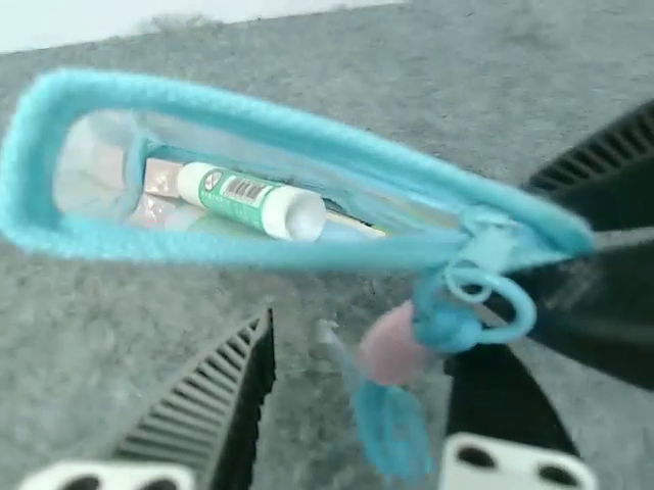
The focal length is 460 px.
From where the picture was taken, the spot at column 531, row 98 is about 36 centimeters away.
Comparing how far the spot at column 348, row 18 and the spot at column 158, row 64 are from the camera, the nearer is the spot at column 158, row 64.
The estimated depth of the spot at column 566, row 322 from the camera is 10 centimeters.
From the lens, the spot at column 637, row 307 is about 9 centimeters away.
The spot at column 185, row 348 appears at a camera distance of 22 centimeters.
